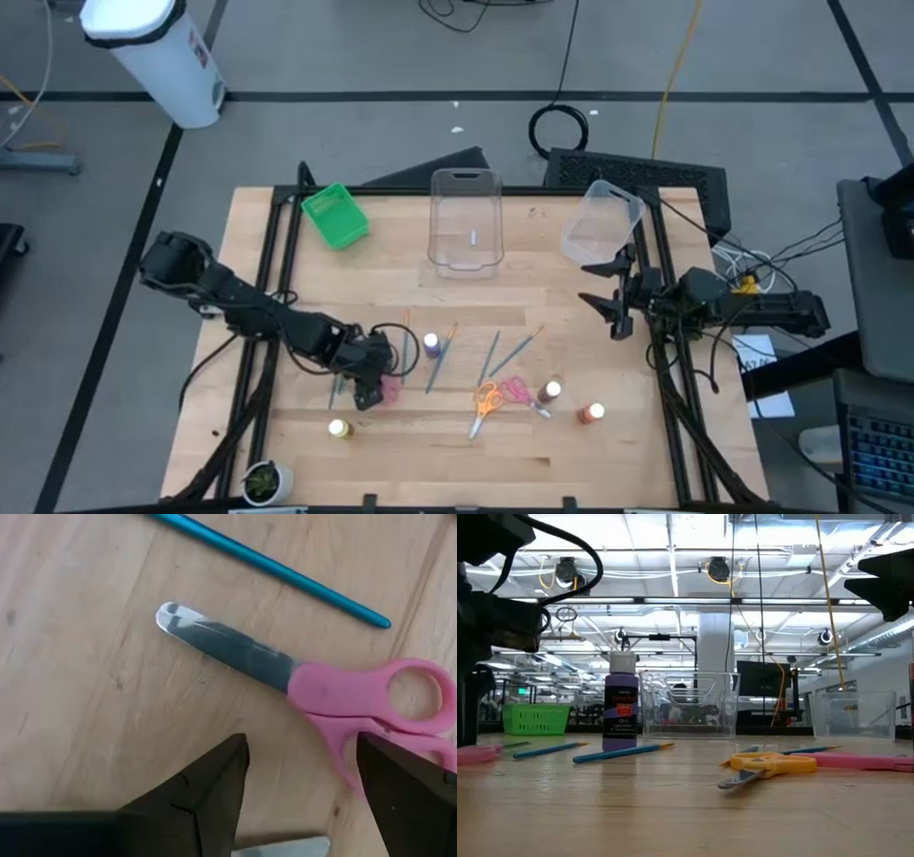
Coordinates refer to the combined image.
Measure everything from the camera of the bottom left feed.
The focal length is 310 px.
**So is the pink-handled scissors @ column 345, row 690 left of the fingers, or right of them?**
Right

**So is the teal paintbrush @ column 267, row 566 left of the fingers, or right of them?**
Left

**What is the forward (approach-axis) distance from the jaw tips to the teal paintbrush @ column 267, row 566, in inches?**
Approximately 0.6 inches

